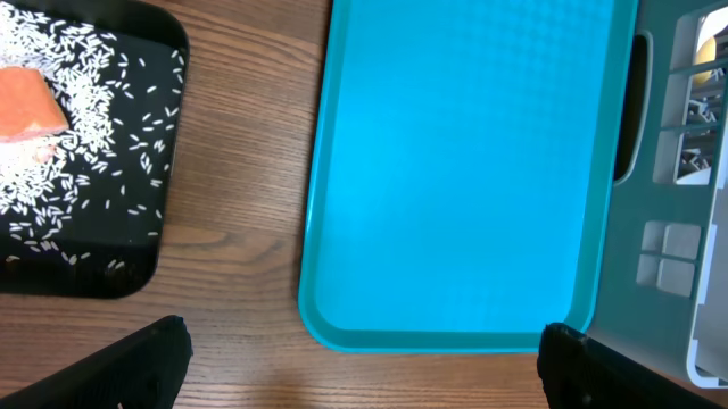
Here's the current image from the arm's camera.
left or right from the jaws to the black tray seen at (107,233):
left
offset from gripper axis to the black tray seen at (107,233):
182 mm to the left and 60 mm down
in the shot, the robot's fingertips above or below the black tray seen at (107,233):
below
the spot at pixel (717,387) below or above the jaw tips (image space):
below
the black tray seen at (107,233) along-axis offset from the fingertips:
153 mm
